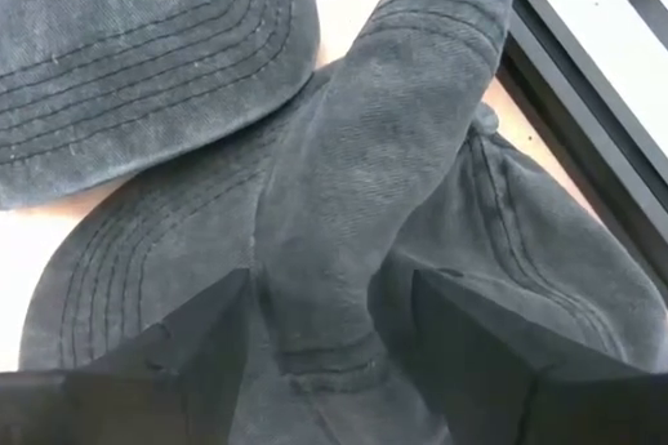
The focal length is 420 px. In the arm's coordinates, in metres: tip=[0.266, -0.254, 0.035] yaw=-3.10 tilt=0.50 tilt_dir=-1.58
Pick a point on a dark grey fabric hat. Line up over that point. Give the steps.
Dark grey fabric hat: pixel (65, 81)
Spot straight below the gripper: (334, 286)
Offset right in the picture ~ -0.085 m
Offset up in the picture ~ 0.065 m
Picture right, in the arm's axes = (cos(yaw), sin(yaw)) = (cos(-3.10), sin(-3.10)) = (-0.999, -0.042)
Picture up, in the arm's axes = (-sin(yaw), cos(yaw)) = (0.042, -0.999)
Move = offset right * picture right + offset up * picture up = -0.085 * (-0.999, -0.042) + 0.065 * (0.042, -0.999) = (0.088, -0.061) m
New position = tip + move = (0.266, -0.254) + (0.088, -0.061) = (0.354, -0.315) m
Length of the move = sqrt(0.088**2 + (-0.061)**2) = 0.107 m
Lined up to begin with (within 0.02 m)? 0.107 >= 0.02, so no
